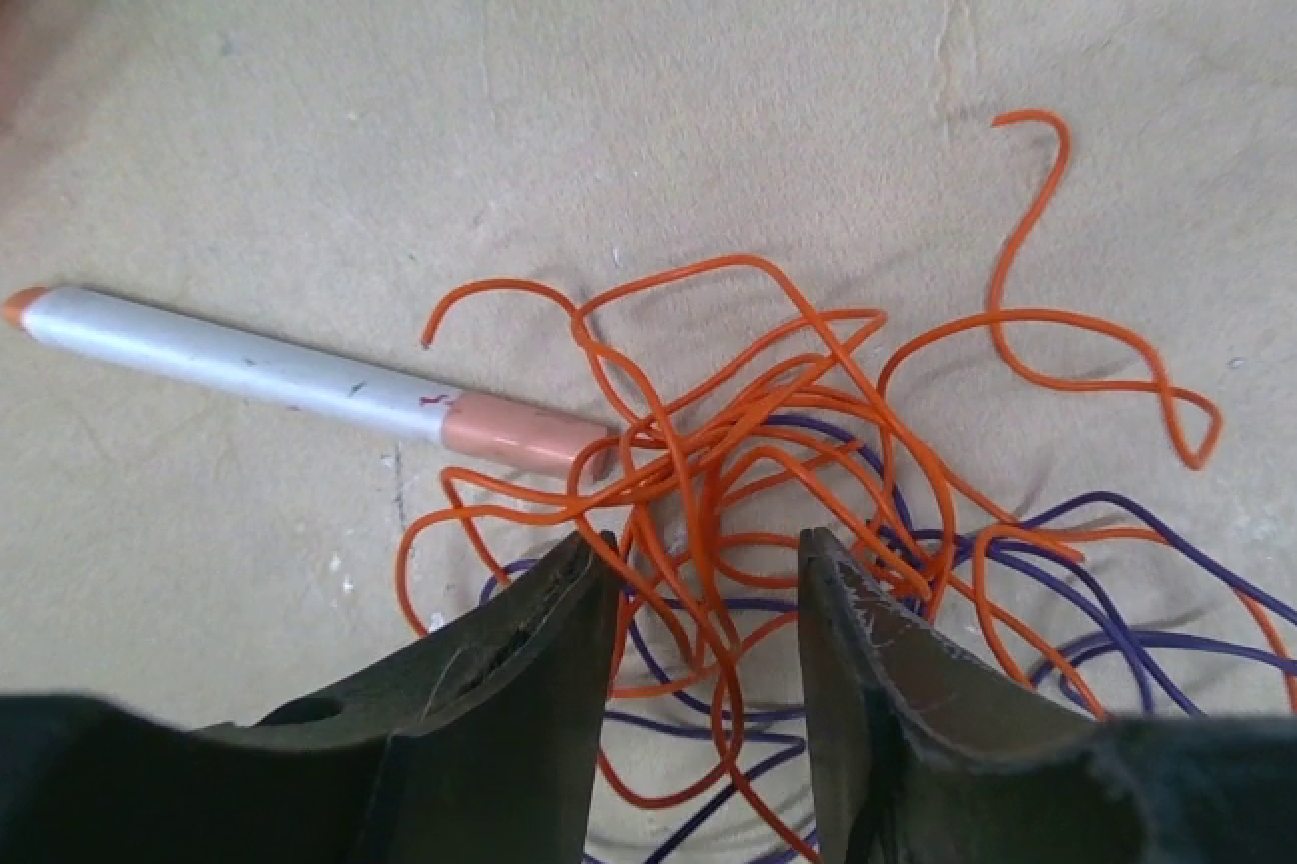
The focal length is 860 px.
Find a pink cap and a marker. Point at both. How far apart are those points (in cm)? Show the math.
Pink cap: pixel (497, 430), depth ≈ 16.8 cm
Marker: pixel (140, 336), depth ≈ 16.9 cm
Gap in the image plane ≈ 7.4 cm
Depth gap = 16.9 - 16.8 = 0.1 cm
Straight-line distance = √(gap in the image plane² + depth gap²) = √(7.4² + 0.1²) = 7.4 cm
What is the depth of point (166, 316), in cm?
17.2
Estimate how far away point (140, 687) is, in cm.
18.4
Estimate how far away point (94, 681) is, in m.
0.18
